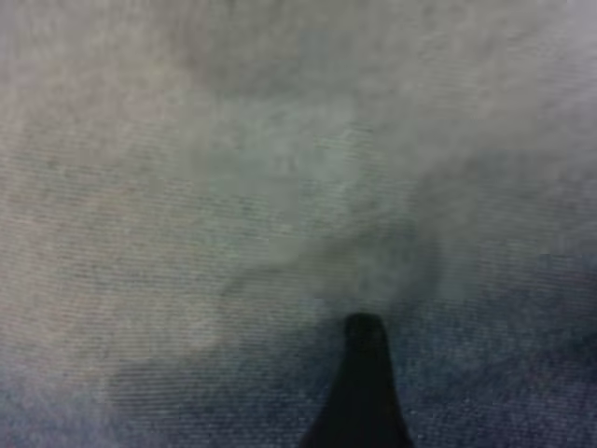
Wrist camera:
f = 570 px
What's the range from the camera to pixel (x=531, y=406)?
127 millimetres
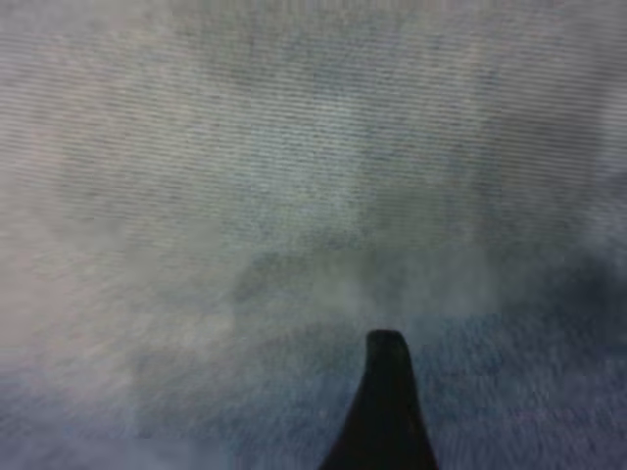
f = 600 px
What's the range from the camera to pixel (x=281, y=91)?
140 millimetres
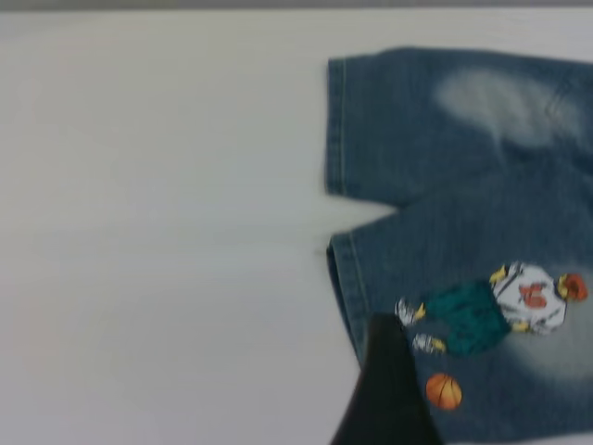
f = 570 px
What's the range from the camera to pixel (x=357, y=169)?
558 millimetres
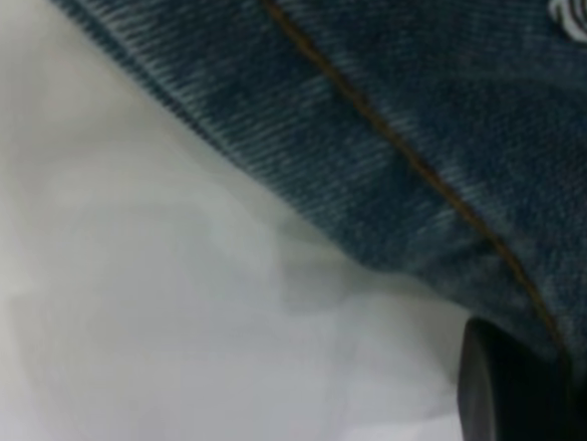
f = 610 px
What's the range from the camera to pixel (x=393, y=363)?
135 millimetres
